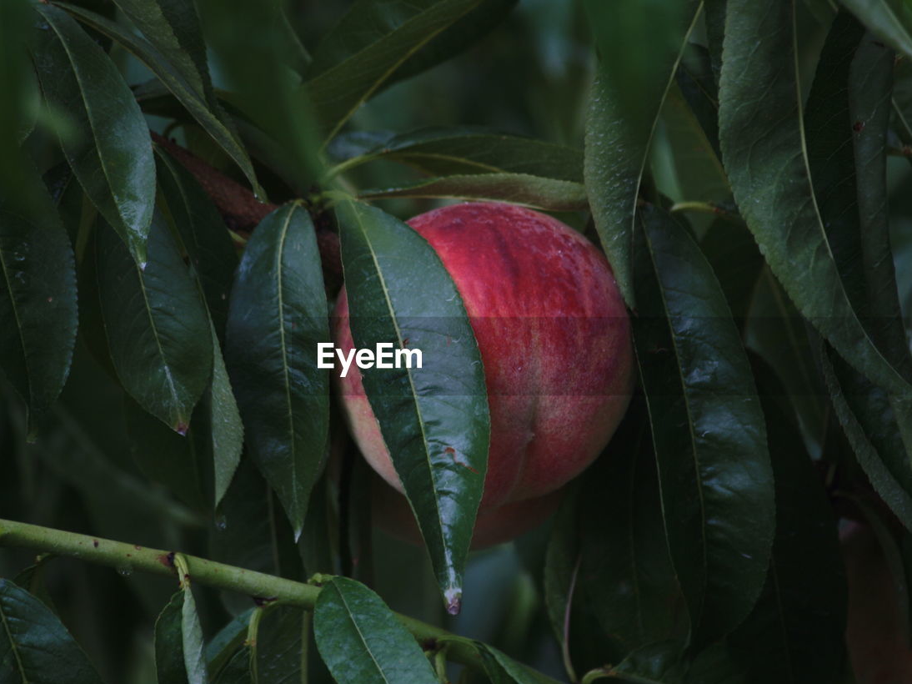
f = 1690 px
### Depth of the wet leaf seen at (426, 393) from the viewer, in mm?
approx. 363 millimetres

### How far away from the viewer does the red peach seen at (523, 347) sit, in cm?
approx. 39.0 centimetres

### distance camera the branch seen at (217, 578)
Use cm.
approx. 36.9 centimetres

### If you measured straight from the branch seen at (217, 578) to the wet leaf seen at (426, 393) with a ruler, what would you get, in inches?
approx. 2.4 inches

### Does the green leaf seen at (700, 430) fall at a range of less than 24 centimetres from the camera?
no

